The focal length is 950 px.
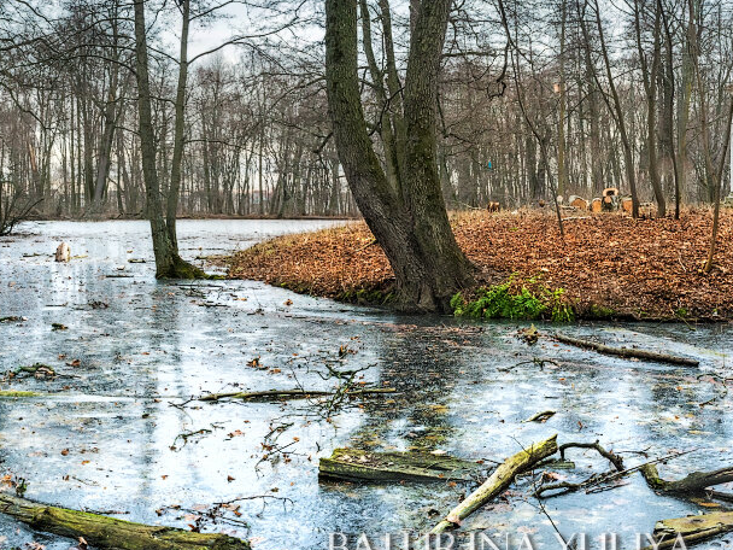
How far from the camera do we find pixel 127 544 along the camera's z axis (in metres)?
4.56

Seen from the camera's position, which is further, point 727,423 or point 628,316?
point 628,316

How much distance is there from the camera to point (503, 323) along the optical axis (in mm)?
13401

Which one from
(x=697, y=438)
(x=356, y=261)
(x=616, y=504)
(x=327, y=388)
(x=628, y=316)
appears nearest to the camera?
(x=616, y=504)

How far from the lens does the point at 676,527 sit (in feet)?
15.3

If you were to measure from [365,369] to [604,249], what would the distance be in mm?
8816

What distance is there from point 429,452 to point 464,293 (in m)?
8.35

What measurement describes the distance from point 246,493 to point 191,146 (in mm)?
69889

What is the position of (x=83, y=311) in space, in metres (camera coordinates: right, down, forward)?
(-4.14, 0.55, 14.30)

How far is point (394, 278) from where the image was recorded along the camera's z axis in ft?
52.3

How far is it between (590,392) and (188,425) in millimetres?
3537

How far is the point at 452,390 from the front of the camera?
8.51 metres

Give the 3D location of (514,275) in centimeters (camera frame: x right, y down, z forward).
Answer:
(234, 1, 1481)

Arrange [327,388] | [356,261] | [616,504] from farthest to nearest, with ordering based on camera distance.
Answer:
1. [356,261]
2. [327,388]
3. [616,504]

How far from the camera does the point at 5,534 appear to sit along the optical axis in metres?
4.80

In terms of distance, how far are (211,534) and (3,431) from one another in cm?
293

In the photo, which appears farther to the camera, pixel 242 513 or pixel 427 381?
pixel 427 381

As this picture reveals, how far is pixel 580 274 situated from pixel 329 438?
9.21 m

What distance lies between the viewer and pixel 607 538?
462 cm

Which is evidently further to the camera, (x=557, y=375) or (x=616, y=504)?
(x=557, y=375)

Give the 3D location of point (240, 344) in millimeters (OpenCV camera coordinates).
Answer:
(-1469, 819, 11271)

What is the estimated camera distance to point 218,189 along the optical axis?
72.8 metres

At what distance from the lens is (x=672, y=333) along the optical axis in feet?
40.3
